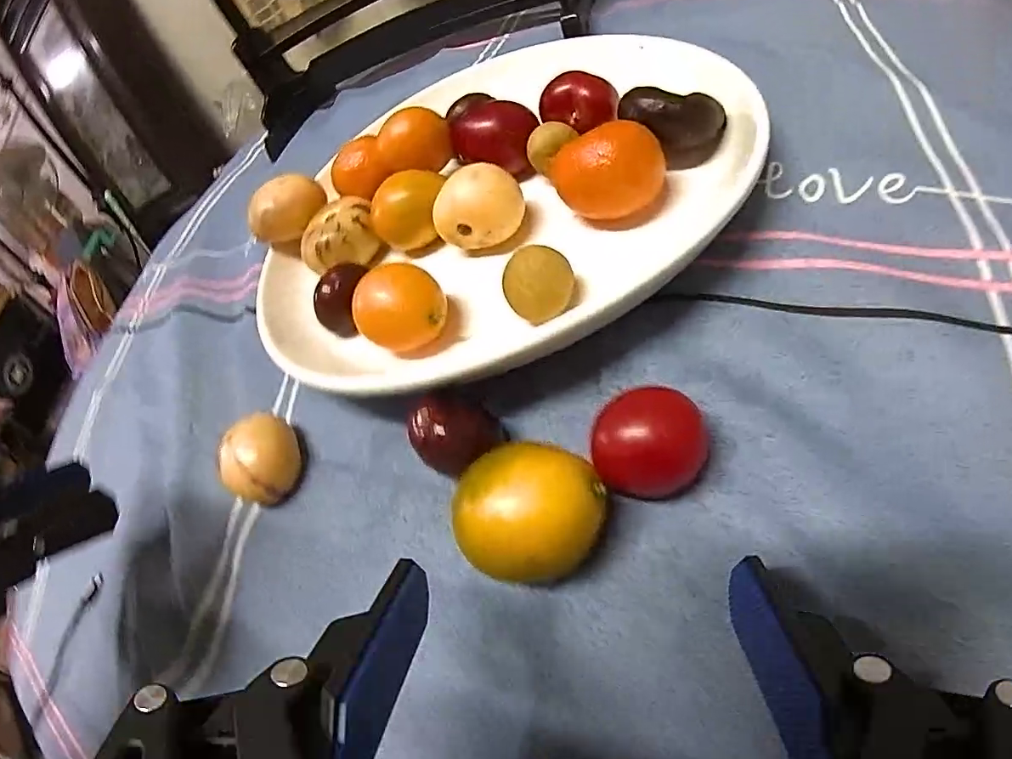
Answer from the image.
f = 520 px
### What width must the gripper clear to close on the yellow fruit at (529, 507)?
Just about 4.1 cm.

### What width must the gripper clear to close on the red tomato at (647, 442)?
Just about 3.1 cm.

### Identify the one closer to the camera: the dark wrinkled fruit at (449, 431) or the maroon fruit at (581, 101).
It's the dark wrinkled fruit.

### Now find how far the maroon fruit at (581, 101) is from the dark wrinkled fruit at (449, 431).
~16.5 cm

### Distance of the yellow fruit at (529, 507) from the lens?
Close to 12.6 cm.

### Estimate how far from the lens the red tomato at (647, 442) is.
About 13.3 cm from the camera.

